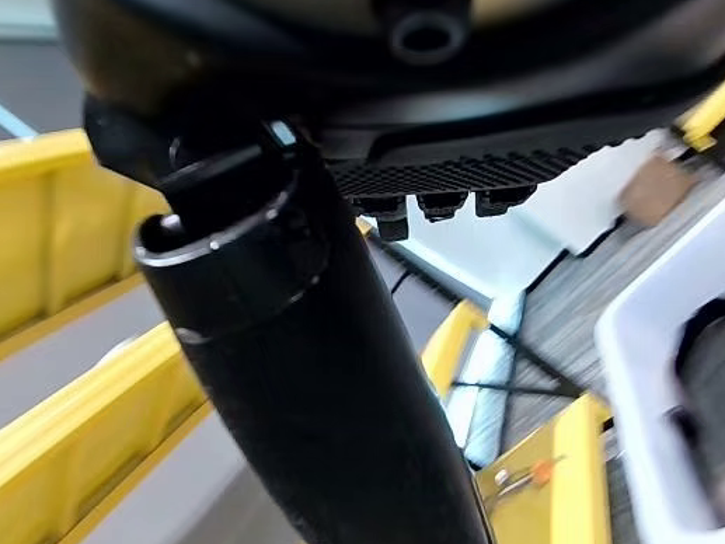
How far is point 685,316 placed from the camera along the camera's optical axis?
1.513 feet

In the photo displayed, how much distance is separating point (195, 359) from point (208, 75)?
3.7 centimetres

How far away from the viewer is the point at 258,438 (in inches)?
2.47

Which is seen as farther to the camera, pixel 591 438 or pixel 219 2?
pixel 591 438

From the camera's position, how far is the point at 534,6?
46mm

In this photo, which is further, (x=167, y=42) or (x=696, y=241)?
(x=696, y=241)

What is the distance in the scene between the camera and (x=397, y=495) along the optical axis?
65 mm

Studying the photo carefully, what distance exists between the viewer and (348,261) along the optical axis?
2.46 inches

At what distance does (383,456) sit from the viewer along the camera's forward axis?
0.06 meters

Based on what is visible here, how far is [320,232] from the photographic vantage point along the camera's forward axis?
5.9 centimetres

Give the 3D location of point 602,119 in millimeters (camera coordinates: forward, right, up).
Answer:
(57, 32, 20)

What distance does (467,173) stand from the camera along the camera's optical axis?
0.07 m

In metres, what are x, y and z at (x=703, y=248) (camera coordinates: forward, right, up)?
(0.449, 0.379, 0.026)

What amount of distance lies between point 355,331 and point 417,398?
17mm

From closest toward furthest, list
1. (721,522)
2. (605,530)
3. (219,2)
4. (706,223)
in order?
(219,2) < (721,522) < (706,223) < (605,530)

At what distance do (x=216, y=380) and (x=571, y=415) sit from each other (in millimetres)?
1029

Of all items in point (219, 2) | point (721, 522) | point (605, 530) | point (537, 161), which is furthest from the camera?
point (605, 530)

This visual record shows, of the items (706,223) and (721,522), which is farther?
(706,223)

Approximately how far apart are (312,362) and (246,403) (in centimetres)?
1.2

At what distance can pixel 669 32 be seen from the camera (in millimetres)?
47

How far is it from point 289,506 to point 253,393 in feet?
0.07

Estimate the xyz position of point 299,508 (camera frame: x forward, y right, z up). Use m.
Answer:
(0.065, -0.010, -0.038)
